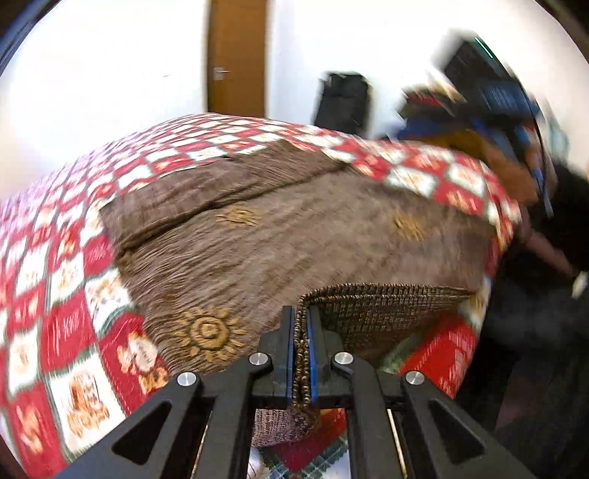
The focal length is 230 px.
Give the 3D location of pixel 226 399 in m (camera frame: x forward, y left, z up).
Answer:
(0.055, 0.021, -0.047)

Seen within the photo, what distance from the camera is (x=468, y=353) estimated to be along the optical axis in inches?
5.73

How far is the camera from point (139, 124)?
168.6 centimetres

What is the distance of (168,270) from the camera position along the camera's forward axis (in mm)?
221

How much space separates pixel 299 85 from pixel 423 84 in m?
1.453

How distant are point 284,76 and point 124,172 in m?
2.648

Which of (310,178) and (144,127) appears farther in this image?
(144,127)

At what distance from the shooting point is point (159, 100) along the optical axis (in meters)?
1.710

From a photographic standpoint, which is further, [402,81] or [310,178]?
[402,81]

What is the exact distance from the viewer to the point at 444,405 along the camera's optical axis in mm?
45

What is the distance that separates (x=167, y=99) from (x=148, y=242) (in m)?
2.347

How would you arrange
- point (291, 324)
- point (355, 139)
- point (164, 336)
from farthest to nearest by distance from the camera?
point (355, 139) → point (164, 336) → point (291, 324)

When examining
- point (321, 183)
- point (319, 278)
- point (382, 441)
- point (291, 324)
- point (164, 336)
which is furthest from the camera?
point (321, 183)

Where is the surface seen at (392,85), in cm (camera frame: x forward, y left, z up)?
(155.9, -85.0, 136.4)

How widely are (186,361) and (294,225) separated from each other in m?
0.206

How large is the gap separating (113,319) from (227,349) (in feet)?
0.408

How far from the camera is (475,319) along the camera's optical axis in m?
0.172

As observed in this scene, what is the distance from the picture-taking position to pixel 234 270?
23.4cm

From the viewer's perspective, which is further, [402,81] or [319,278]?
[402,81]

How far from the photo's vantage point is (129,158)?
1.980ft

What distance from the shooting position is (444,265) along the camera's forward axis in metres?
0.230

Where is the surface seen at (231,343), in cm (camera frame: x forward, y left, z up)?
(17.0, 5.2, -8.5)

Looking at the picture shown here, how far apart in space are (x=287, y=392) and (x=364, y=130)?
7.609 feet
